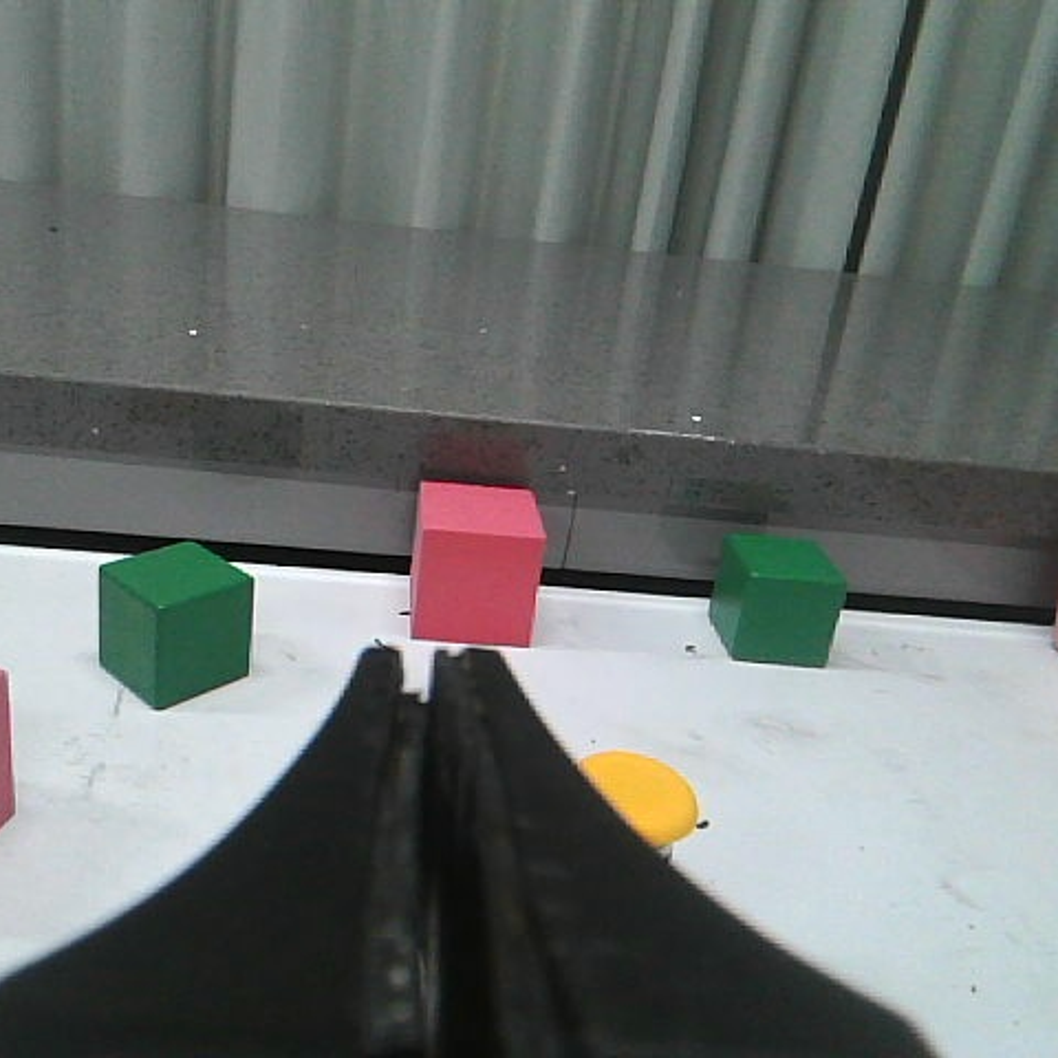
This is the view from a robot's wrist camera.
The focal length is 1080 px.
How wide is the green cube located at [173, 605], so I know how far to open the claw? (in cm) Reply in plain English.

The green cube located at [173, 605] is approximately 6.3 centimeters in width.

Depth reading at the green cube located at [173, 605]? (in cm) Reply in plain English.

The depth at the green cube located at [173, 605] is 43.9 centimeters.

